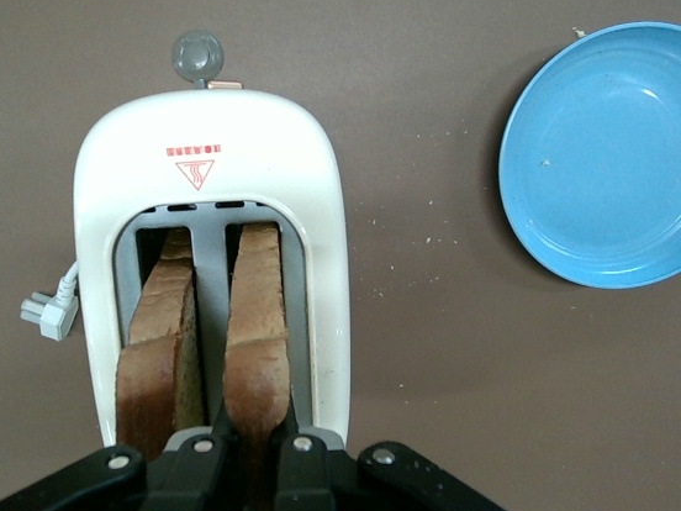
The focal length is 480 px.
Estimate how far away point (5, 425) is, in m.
0.406
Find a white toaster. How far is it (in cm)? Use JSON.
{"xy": [211, 161], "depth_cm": 21.1}
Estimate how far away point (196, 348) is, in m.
0.227
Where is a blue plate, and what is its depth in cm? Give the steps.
Location: (606, 161)
Endpoints: (589, 35), (589, 285)
Apparent span = 285 - 35 = 250 px
True span ≈ 18.9 cm
Distance from the camera = focal length · true span / apparent span = 480 · 18.9 / 250 = 36.3 cm
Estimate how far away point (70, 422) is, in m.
0.407
